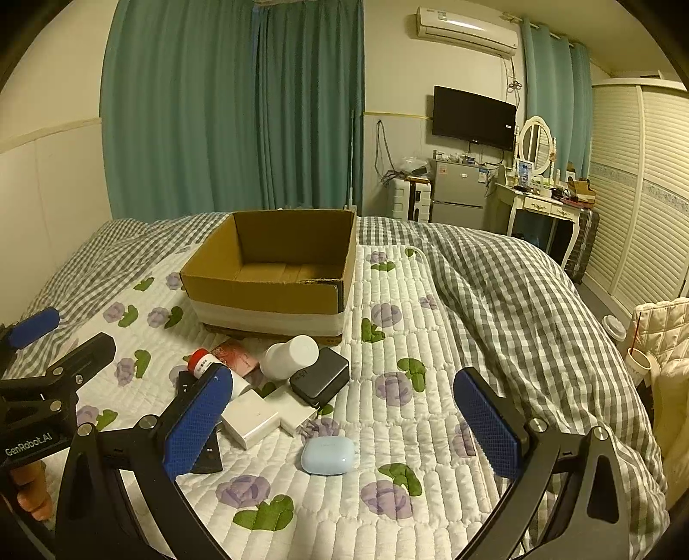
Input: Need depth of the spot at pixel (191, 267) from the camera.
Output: The z-distance from the camera to the spot at pixel (191, 267) is 12.6 in.
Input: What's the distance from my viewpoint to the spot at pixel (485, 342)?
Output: From the viewpoint of this photo, the spot at pixel (485, 342) is 11.4 in away.
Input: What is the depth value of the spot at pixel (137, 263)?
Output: The z-distance from the camera to the spot at pixel (137, 263) is 18.3 in.
